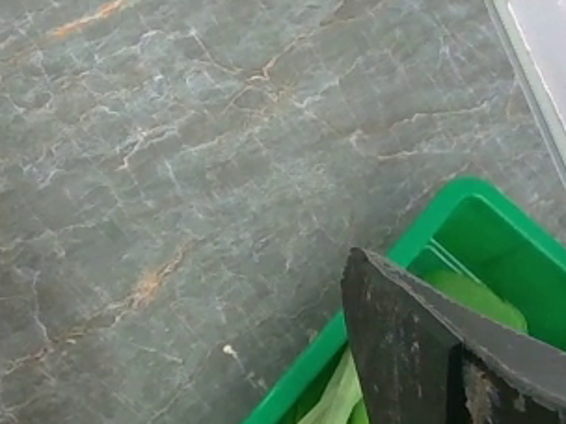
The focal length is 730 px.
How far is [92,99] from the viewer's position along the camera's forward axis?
423 millimetres

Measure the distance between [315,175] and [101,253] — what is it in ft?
0.444

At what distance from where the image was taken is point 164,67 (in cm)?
44.1

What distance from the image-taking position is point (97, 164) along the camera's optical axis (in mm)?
412

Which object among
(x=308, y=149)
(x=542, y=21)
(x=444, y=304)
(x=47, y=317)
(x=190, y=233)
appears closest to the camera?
(x=444, y=304)

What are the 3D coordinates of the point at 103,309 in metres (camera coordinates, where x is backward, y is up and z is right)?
(-0.389, -0.053, -0.098)

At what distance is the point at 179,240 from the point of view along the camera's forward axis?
0.411 m

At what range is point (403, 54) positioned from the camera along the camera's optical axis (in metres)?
0.483

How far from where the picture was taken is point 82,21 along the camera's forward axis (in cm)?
43.8

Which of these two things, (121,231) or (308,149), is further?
(308,149)

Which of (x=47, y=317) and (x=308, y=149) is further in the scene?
(x=308, y=149)

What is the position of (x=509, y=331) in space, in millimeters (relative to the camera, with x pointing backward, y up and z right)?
(-108, -17, 31)

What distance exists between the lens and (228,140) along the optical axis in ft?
1.430

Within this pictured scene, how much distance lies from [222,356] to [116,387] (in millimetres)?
59

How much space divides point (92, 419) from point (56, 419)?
1.8 centimetres

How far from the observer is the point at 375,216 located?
0.443 meters

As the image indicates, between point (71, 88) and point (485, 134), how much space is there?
0.259 m

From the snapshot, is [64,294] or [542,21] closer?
[64,294]

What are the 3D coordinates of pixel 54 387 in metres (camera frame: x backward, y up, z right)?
(-0.371, -0.092, -0.119)

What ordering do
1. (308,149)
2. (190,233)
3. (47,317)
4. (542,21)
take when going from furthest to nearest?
(542,21) > (308,149) > (190,233) > (47,317)

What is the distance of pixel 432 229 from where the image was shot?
380 mm

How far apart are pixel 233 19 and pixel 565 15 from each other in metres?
0.231

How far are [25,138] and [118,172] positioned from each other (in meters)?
0.058
